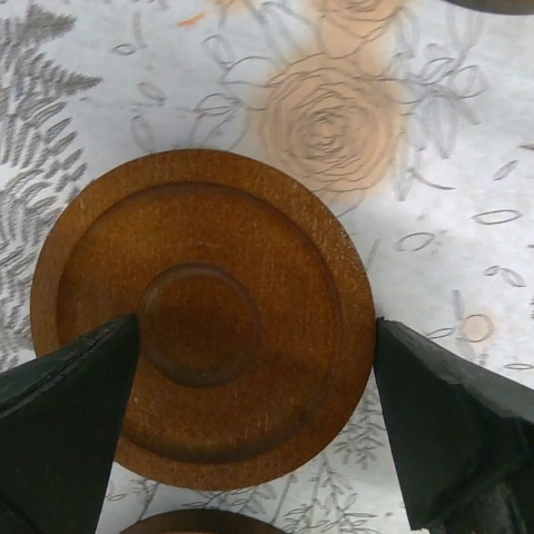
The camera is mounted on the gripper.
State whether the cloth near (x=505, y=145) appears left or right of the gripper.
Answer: Right.
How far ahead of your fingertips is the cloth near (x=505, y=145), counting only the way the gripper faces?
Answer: 0.036 meters.
